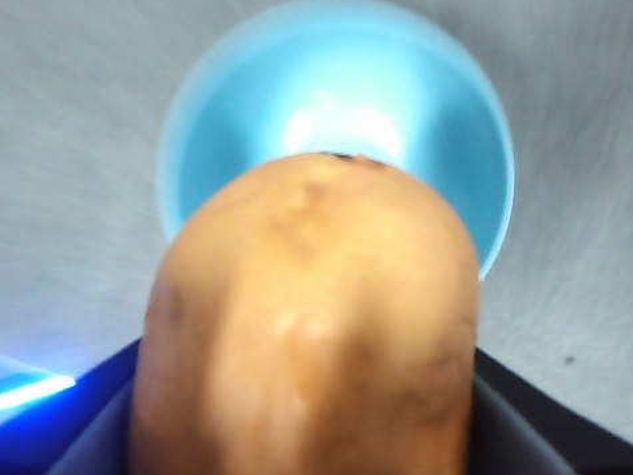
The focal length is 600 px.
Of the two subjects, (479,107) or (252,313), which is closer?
(252,313)

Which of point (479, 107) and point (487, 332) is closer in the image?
point (479, 107)

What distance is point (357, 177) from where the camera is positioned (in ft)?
0.31

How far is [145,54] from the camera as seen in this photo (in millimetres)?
278

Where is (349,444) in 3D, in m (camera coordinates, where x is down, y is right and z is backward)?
(0.028, 0.004, -0.081)

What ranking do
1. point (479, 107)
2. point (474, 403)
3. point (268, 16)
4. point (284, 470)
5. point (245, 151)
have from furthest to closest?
point (268, 16) > point (245, 151) > point (479, 107) > point (474, 403) > point (284, 470)

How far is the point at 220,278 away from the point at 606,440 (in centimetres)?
6.0

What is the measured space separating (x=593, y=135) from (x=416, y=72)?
0.281ft

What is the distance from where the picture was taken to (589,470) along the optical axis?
79mm

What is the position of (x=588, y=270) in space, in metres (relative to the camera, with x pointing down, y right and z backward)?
(0.014, 0.113, -0.253)

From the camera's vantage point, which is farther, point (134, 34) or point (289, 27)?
point (134, 34)

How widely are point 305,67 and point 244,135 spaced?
3.8cm

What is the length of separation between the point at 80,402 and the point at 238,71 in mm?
153

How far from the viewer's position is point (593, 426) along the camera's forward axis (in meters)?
0.09

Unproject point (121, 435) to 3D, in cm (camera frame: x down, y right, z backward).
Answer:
(3.2, -3.2, -9.9)

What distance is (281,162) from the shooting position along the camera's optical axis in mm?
100

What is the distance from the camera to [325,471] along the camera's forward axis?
8.0cm

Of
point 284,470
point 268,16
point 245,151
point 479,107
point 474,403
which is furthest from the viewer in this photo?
point 268,16

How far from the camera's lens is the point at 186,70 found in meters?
0.28

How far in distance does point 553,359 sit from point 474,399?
0.17m

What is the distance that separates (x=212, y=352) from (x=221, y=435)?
0.036 feet

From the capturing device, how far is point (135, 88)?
27.9cm

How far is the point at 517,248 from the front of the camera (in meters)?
0.26
